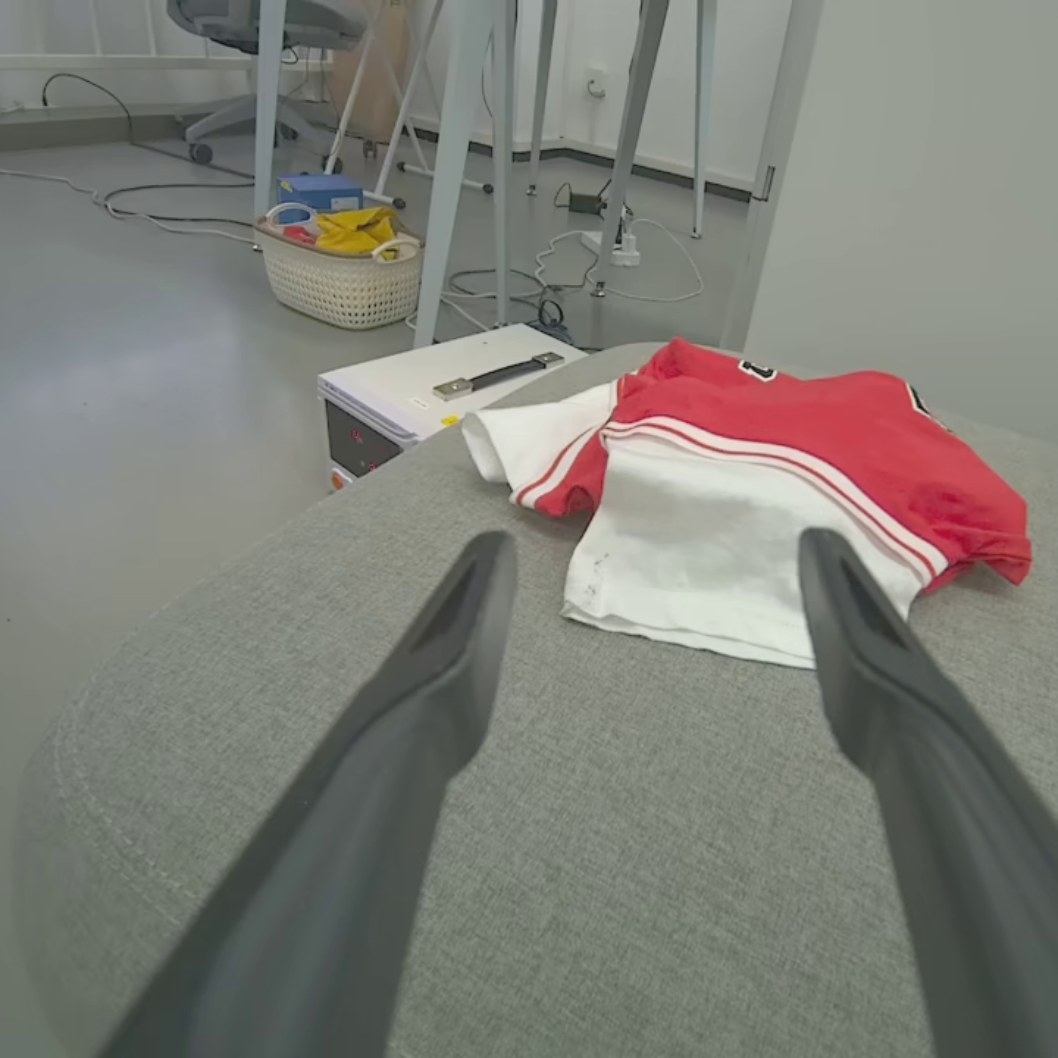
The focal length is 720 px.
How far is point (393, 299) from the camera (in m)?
1.358
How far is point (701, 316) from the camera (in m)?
1.723
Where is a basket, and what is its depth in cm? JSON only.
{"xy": [344, 288], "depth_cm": 129.7}
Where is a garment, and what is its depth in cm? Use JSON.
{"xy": [717, 453], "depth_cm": 30.9}
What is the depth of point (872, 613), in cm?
8.8
